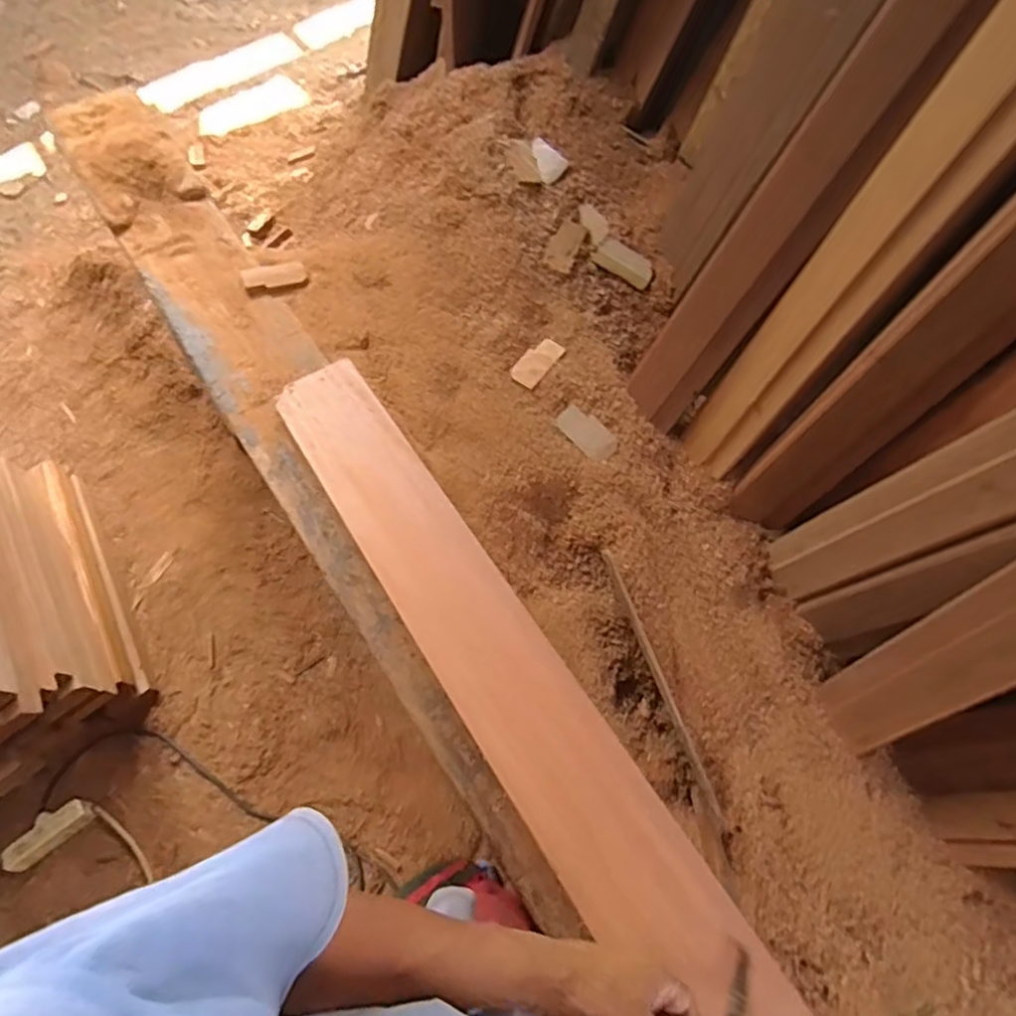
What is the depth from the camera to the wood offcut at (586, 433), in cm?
102.9
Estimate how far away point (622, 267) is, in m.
1.087
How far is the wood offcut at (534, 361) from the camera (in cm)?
105.5
